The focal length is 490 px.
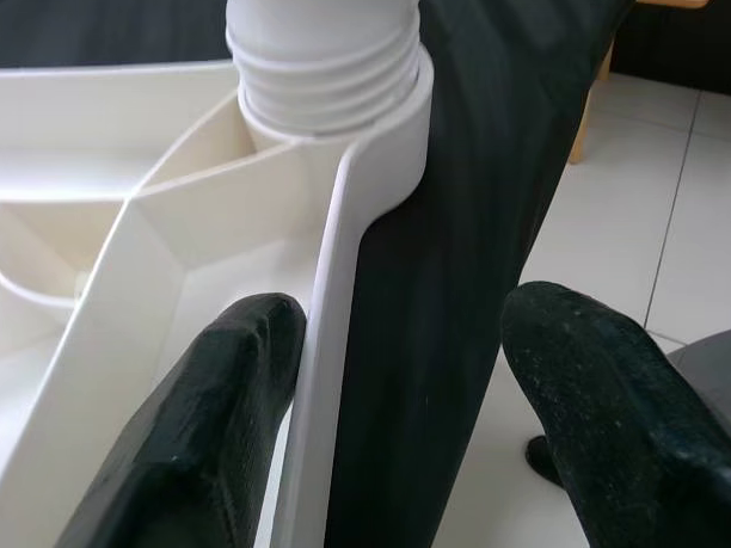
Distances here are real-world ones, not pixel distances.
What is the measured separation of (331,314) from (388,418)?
0.039 m

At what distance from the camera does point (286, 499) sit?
0.277 feet

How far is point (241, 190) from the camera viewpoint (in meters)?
0.156

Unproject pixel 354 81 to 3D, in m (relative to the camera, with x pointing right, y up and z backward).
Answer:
(-0.003, 0.054, -0.135)

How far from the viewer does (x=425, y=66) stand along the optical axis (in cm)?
15.5

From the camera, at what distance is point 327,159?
146mm

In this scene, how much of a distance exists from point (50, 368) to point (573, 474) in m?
0.117

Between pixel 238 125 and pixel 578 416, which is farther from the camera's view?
pixel 238 125

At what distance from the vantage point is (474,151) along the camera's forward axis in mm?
185

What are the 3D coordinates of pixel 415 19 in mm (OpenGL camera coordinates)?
(14, 72, -137)

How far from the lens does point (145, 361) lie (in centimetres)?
14.4

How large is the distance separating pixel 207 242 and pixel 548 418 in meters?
0.125

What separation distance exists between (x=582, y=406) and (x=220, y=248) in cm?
13.1

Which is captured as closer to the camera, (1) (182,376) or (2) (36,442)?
(1) (182,376)

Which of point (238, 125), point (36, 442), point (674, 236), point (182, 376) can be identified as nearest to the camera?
point (182, 376)

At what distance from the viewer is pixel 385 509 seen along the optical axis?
0.120 m

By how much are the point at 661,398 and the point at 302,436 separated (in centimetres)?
5.8

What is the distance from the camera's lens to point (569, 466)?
7.5 centimetres

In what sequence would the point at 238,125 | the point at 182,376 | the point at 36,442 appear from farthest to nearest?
the point at 238,125 → the point at 36,442 → the point at 182,376

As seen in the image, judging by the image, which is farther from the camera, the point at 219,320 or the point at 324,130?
the point at 324,130

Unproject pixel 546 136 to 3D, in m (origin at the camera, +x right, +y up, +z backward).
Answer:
(0.072, 0.055, -0.192)

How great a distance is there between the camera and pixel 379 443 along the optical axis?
0.422 feet

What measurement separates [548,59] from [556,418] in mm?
182
